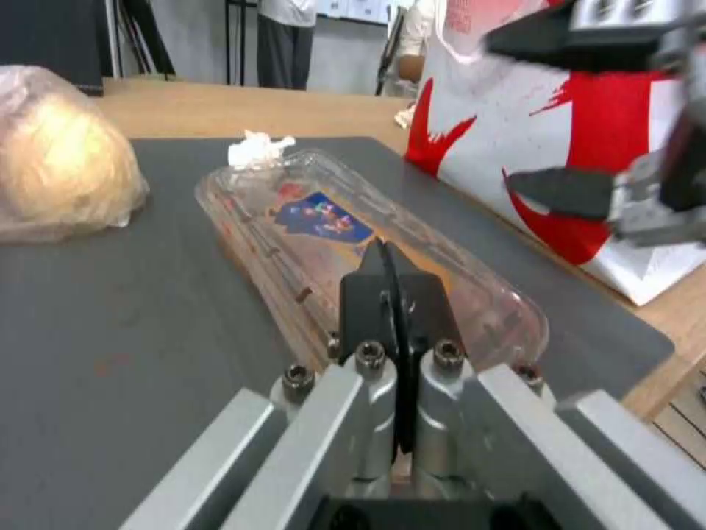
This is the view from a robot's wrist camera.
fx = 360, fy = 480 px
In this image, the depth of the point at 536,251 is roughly 326 millimeters.
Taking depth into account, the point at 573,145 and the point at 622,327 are 109 millimeters apart.
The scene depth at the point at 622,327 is 256 millimeters.
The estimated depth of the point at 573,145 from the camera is 279 millimeters.
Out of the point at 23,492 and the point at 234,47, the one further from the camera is the point at 234,47.
